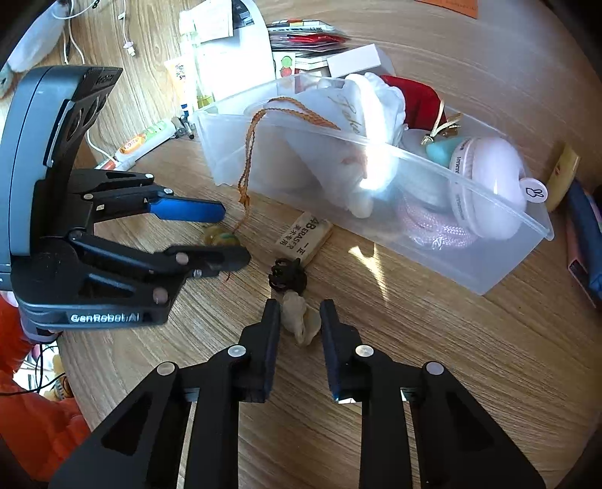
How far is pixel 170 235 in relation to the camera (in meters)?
0.176

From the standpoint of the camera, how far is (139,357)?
0.369 ft

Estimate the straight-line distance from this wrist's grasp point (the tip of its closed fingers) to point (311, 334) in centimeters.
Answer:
1.6

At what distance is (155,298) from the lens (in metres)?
0.084

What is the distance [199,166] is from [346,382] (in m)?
0.260

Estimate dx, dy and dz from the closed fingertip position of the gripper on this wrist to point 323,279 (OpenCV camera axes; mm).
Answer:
(15, -19, 15)

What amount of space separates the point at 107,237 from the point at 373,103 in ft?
0.872

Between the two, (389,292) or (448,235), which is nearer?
(448,235)

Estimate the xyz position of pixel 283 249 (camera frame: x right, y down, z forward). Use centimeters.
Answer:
(-0.9, -0.1, 14.7)

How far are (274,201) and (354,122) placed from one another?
0.318 ft

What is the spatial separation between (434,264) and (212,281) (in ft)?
0.489

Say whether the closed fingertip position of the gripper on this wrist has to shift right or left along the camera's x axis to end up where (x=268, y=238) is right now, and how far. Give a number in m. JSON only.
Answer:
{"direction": "left", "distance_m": 0.023}

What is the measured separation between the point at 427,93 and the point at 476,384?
7.85 inches

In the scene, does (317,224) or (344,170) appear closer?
(344,170)

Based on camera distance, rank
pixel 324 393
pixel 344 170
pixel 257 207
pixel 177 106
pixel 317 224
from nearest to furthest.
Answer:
1. pixel 324 393
2. pixel 344 170
3. pixel 317 224
4. pixel 257 207
5. pixel 177 106

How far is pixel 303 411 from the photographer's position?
0.316 ft

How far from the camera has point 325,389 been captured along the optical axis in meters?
0.103

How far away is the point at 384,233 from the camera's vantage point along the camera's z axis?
0.478 ft

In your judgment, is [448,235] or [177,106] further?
[177,106]

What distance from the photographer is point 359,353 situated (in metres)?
0.075

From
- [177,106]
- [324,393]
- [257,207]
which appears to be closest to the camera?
[324,393]

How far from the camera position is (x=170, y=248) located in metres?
0.109

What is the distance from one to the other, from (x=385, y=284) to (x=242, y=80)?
0.324 m

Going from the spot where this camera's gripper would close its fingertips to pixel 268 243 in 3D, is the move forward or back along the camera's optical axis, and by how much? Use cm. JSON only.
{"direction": "forward", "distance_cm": 3.5}

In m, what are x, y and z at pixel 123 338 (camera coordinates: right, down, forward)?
(-0.121, 0.061, 0.120)

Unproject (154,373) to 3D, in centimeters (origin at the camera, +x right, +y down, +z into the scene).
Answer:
(-4.9, 4.2, 6.0)

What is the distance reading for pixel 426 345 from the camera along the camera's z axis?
0.112m
